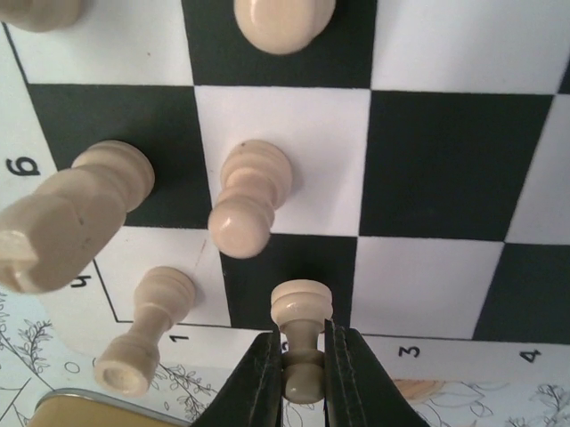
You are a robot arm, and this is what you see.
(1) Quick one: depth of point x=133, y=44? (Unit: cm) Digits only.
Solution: 7.8
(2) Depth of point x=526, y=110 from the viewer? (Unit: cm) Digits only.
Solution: 7.6
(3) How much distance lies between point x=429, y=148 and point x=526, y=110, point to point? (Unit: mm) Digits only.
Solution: 20
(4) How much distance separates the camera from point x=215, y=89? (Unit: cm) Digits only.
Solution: 8.1
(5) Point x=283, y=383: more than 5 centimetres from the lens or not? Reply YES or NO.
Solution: YES
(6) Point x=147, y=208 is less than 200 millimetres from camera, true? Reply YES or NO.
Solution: YES
